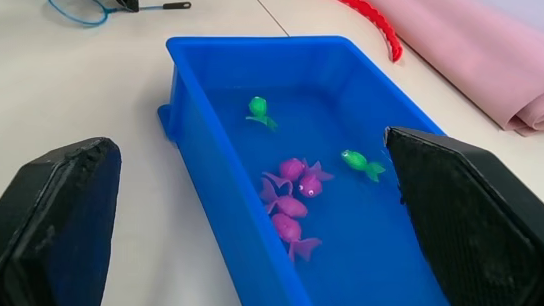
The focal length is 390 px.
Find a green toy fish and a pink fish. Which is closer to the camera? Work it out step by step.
Green toy fish: pixel (259, 103), depth ≈ 37.9 cm
Pink fish: pixel (288, 203), depth ≈ 30.8 cm
Depths: 30.8 < 37.9
Answer: pink fish
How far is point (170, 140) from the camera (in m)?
0.35
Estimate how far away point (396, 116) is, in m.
0.36
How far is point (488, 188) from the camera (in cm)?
6.3
